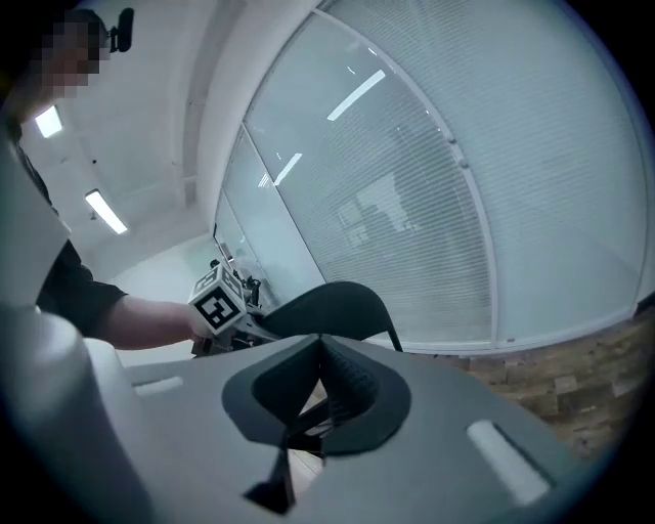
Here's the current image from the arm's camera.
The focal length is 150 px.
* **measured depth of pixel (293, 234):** 1.34 meters
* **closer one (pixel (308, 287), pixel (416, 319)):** pixel (416, 319)
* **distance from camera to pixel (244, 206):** 1.72 meters
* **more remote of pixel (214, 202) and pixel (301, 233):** pixel (214, 202)
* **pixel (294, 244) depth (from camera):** 1.39 meters
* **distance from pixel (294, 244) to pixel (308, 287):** 0.47 meters
